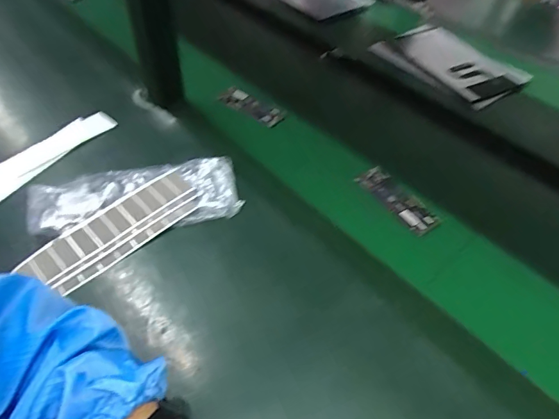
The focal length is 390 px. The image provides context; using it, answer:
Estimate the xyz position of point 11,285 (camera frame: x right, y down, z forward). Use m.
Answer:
(-0.231, 0.065, 0.340)

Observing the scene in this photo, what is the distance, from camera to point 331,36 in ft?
4.09

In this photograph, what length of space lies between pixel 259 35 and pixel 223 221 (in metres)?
0.91

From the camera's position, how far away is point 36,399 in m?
0.27

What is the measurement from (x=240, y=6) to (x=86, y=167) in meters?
0.71

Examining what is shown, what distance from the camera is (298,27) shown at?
119.4 cm

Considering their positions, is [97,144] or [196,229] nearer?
[196,229]

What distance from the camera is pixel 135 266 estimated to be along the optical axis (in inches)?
17.93

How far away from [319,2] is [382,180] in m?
0.77

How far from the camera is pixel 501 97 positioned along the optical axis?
701mm

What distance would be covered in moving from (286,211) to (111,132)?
0.31 meters

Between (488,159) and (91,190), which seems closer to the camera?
(91,190)

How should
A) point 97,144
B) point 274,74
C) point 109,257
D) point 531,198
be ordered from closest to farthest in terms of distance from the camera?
point 109,257 → point 97,144 → point 531,198 → point 274,74

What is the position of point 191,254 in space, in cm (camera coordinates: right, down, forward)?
(-10.7, 5.4, 47.4)

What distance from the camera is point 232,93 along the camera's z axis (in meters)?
0.68

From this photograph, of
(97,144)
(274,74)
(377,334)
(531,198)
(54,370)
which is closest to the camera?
(54,370)

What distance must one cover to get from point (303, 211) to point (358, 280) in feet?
0.36

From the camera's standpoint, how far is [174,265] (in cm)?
46.4

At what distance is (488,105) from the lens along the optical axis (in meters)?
0.70

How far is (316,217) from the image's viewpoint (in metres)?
0.49

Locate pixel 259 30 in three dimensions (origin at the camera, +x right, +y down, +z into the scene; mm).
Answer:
(-59, -547, 1188)

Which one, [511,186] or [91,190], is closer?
[91,190]

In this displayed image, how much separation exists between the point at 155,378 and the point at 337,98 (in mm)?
638
